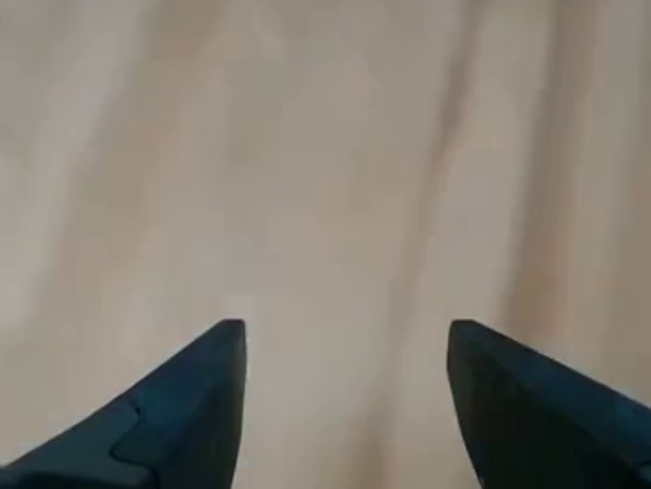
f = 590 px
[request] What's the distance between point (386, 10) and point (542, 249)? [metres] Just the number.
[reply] 0.159
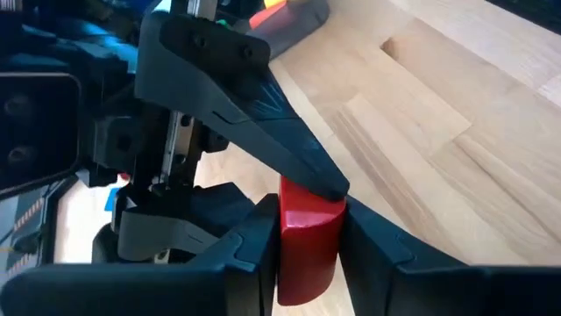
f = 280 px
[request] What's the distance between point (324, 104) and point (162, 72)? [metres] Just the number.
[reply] 0.243
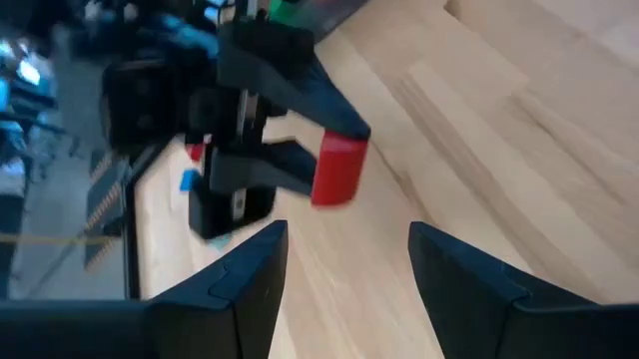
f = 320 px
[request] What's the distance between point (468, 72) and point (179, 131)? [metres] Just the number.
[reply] 0.258
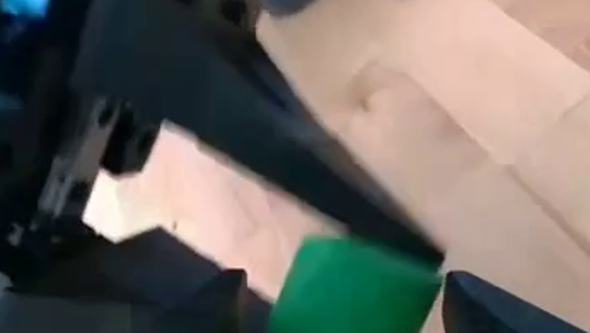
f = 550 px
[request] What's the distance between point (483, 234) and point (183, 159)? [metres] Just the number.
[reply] 0.205
